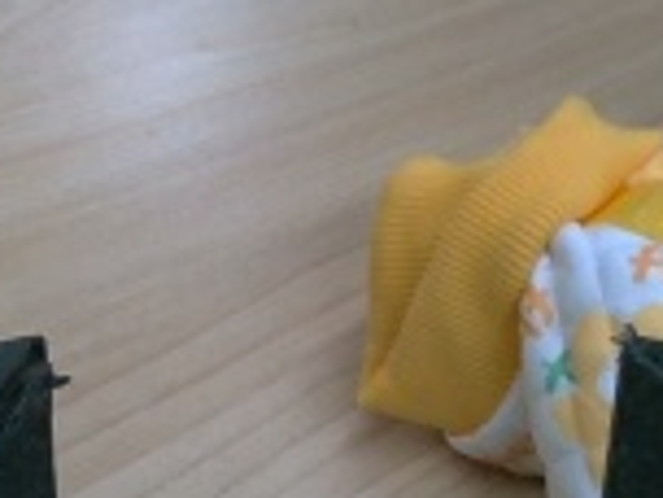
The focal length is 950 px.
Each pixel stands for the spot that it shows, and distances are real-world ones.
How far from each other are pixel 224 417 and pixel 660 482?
0.461ft

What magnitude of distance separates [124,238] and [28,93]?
2.67 inches

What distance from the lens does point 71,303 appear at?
0.235 m

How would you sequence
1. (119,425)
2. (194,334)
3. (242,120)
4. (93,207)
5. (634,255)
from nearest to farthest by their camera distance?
(634,255)
(119,425)
(194,334)
(93,207)
(242,120)

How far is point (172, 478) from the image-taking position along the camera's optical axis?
206 millimetres

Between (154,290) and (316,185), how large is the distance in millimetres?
63

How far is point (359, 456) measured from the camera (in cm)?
21.9

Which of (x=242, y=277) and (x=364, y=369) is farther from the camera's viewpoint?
(x=242, y=277)

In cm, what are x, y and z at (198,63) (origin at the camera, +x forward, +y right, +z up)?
(31.2, -4.4, 6.0)

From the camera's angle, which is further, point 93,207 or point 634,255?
point 93,207

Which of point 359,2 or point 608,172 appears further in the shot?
point 359,2

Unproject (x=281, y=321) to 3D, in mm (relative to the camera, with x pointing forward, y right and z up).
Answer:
(243, -13, -19)

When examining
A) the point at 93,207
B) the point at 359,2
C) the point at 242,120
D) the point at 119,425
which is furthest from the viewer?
the point at 359,2

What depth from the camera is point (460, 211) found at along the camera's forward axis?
7.64 inches

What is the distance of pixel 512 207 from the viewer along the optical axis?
19.1 cm

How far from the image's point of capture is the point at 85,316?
9.18 inches

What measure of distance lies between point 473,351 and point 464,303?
0.010 metres

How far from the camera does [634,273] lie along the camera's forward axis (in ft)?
0.581

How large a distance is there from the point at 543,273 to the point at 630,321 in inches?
0.77

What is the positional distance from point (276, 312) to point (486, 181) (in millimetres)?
73

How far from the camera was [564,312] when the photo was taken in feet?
0.591

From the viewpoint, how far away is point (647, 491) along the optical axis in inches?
3.68

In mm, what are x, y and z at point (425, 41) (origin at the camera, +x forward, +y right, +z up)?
(342, 31, 71)
